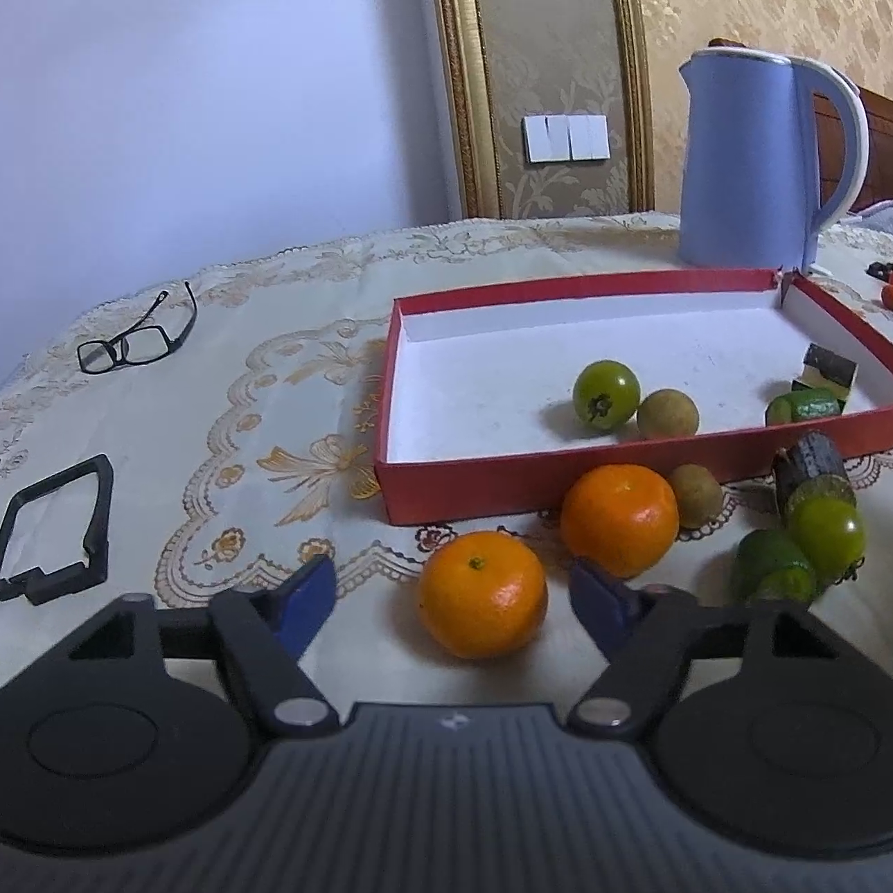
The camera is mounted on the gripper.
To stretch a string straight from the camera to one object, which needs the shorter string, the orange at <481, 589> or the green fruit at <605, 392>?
the orange
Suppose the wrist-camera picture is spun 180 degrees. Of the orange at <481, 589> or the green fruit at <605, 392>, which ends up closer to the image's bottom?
the green fruit
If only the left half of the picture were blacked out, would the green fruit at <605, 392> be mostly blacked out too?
no
